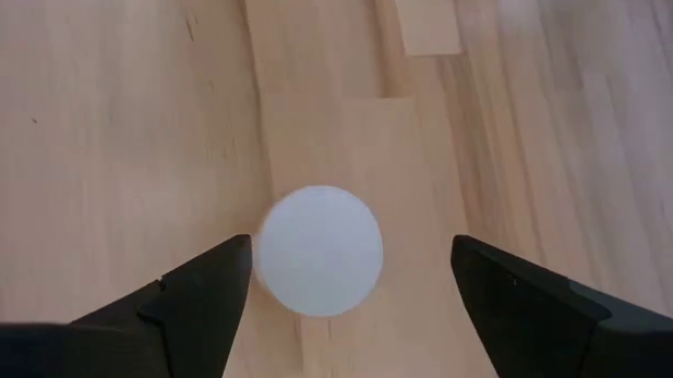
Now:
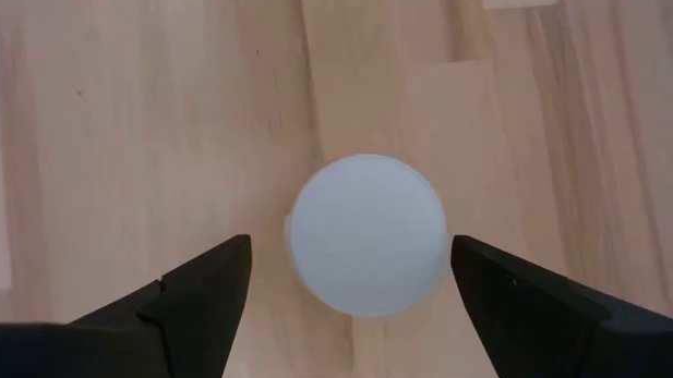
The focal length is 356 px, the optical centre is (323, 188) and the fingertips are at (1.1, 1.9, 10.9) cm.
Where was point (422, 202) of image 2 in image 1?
[362, 225]
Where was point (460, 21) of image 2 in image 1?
[388, 66]
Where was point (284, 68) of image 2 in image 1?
[236, 102]
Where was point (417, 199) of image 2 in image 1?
[357, 223]
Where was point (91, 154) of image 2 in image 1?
[47, 175]
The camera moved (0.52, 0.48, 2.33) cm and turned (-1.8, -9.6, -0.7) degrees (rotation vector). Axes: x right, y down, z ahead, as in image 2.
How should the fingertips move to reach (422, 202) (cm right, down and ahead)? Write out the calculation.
In image 1: (362, 225)
Lens distortion: small, but there's too little parallax to triangulate reliably
Estimated depth ≈ 10.0 cm
Right of the camera = (x − centre x) × depth ÷ focal length = (422 − 323) × 10.0 ÷ 356 = 2.8 cm
Down from the camera = (y − centre y) × depth ÷ focal length = (202 − 188) × 10.0 ÷ 356 = 0.4 cm
From the fingertips = (right, down, depth) − fingertips = (2.8, 0.4, 10.0) − (1.1, 1.9, 10.9) = (1.7, -1.5, -0.9) cm
Between the fingers? maybe
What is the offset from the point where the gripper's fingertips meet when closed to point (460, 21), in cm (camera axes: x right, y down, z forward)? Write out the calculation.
In image 1: (388, 66)
Lens distortion: small, but there's too little parallax to triangulate reliably
Estimated depth ≈ 17.7 cm
Right of the camera = (x − centre x) × depth ÷ focal length = (460 − 323) × 17.7 ÷ 356 = 6.8 cm
Down from the camera = (y − centre y) × depth ÷ focal length = (21 − 188) × 17.7 ÷ 356 = -8.3 cm
From the fingertips = (right, down, depth) − fingertips = (6.8, -8.3, 17.7) − (1.1, 1.9, 10.9) = (5.7, -10.2, 6.8) cm
Between the fingers? no
